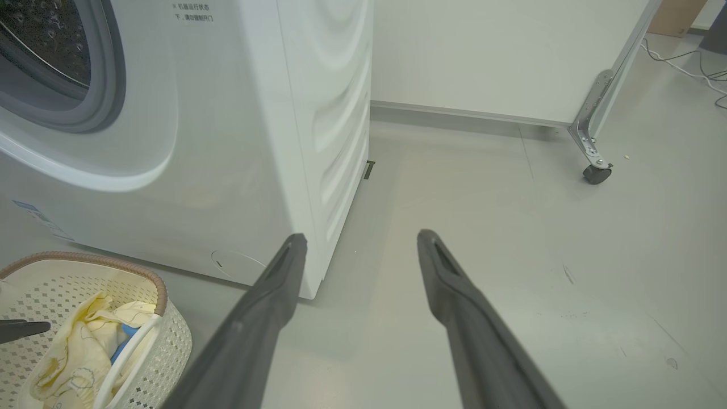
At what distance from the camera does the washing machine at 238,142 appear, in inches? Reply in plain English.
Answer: The washing machine at 238,142 appears at a camera distance of 9.7 inches.
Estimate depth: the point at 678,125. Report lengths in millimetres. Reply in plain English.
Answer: The estimated depth of the point at 678,125 from the camera is 946 millimetres.
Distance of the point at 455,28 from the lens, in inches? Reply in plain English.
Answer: Measured from the camera, the point at 455,28 is 27.0 inches away.
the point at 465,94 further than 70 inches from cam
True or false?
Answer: False
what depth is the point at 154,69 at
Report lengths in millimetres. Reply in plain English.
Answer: The point at 154,69 appears at a camera distance of 231 millimetres.
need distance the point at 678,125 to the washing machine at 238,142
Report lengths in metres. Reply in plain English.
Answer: In the real scene, the point at 678,125 and the washing machine at 238,142 are separated by 1.423 metres, point to point.
